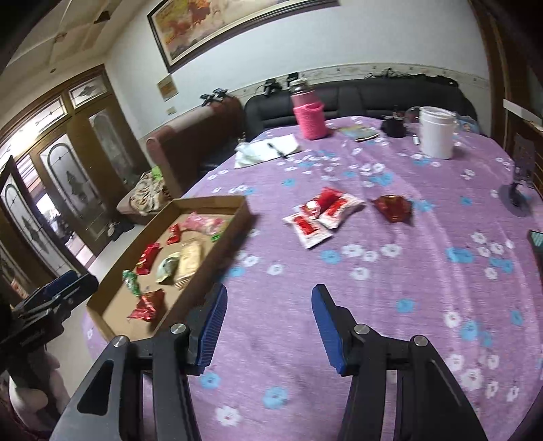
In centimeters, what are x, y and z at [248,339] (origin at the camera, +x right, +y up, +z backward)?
(-2.1, -11.0, -19.8)

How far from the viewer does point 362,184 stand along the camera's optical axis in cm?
32.8

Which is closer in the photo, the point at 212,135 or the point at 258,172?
the point at 258,172

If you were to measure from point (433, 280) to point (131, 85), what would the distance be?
139.76 inches

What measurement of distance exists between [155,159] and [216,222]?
1268 millimetres

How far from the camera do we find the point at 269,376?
6.40 inches

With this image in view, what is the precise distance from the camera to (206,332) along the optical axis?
82 mm

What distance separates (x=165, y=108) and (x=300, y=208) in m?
2.754

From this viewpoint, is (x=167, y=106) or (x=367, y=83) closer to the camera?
(x=367, y=83)

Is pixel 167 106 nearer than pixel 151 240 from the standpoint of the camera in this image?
No

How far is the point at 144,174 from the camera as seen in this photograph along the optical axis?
8.164ft

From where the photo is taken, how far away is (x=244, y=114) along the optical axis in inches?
62.95

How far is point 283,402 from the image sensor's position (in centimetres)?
14.0

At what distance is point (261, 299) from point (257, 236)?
0.363 ft

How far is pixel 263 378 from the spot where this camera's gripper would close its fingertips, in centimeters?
10.4

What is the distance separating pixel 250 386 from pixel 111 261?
2661 millimetres

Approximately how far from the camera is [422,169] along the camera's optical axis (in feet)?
1.026

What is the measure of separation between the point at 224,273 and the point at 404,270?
0.752 feet

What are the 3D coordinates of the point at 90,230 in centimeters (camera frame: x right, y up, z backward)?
(-253.4, 6.0, -216.2)

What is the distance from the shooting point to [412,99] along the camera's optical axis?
0.928 metres

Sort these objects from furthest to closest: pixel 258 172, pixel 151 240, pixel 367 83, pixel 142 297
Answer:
pixel 367 83
pixel 258 172
pixel 151 240
pixel 142 297

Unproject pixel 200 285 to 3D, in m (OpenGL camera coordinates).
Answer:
(-0.088, -0.066, -0.255)

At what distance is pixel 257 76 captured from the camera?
1.469 meters

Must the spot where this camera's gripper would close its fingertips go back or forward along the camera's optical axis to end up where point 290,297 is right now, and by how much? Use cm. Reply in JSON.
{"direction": "forward", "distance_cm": 9.5}

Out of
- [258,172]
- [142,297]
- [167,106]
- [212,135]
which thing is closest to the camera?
[142,297]

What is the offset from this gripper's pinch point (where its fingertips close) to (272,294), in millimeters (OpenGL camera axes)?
(4, -33, -104)

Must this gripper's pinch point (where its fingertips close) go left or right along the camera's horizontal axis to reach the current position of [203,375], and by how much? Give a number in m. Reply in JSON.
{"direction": "left", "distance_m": 0.069}
